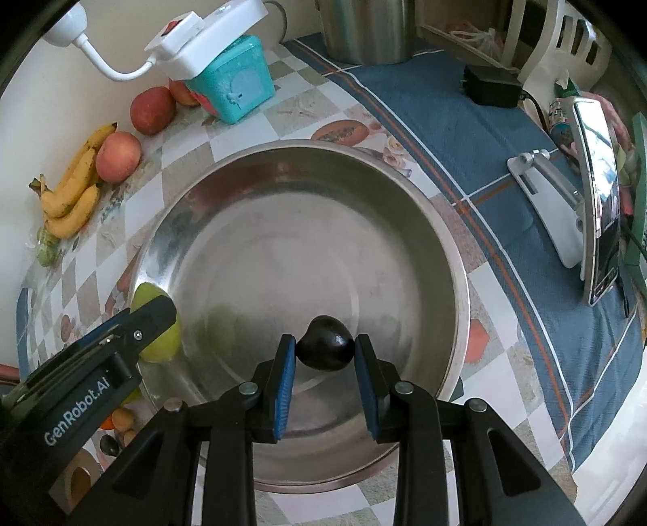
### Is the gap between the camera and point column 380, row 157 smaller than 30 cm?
yes

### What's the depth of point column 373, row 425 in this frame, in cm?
Looks like 6.8 cm.

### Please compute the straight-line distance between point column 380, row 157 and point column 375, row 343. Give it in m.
It comes to 0.146 m.

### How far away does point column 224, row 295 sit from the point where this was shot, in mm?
178 mm.

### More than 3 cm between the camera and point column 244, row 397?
yes

